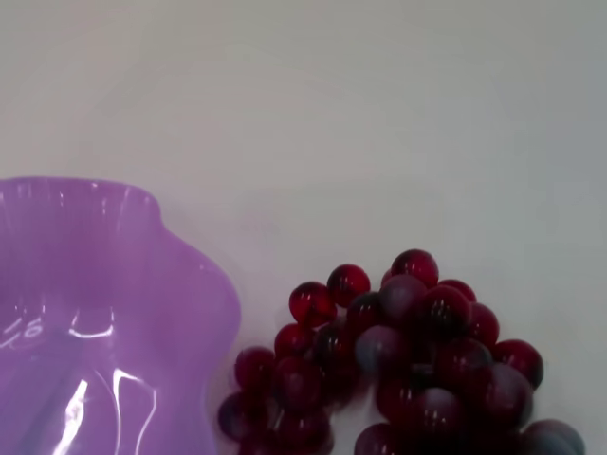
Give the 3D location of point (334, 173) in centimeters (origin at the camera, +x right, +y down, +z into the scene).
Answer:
(1.3, -3.0, 31.6)

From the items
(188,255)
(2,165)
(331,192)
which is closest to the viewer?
(188,255)

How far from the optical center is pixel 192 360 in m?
0.231

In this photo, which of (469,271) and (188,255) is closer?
(188,255)

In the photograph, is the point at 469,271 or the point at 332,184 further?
the point at 332,184

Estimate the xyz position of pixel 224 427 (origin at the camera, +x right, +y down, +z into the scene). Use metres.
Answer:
(-0.032, 0.075, 0.218)

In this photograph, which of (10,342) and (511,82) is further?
(511,82)

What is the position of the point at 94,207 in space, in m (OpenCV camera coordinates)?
(-0.097, -0.010, 0.261)

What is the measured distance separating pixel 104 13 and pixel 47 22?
5.3 centimetres

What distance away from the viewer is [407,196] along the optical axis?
0.296 m

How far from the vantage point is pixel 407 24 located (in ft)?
1.300

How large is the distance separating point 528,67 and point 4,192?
0.958ft

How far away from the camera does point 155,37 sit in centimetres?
44.6

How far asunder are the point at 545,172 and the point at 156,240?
191mm

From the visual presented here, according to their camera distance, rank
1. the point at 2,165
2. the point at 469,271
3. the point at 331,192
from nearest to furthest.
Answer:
the point at 469,271
the point at 331,192
the point at 2,165

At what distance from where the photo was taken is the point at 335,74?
14.74 inches

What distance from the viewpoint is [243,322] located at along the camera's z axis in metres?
0.265

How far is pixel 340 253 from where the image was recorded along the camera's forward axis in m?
0.280

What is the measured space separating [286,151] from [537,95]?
0.145 meters

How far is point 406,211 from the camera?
0.289 metres

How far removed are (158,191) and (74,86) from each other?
0.482 ft

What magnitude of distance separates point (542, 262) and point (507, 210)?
33 mm

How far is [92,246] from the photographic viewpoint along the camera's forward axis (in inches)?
10.39
